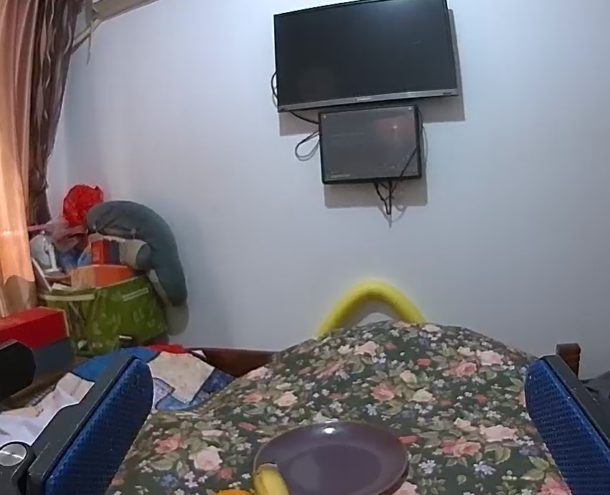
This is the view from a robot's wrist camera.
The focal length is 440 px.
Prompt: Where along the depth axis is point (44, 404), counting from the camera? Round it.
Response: about 0.95m

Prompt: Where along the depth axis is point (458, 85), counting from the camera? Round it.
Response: about 1.54m

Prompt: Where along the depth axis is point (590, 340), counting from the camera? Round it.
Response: about 1.56m

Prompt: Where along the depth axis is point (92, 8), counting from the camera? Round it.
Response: about 1.99m

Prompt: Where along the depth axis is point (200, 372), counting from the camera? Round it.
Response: about 1.28m

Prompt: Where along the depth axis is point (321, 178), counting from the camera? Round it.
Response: about 1.74m

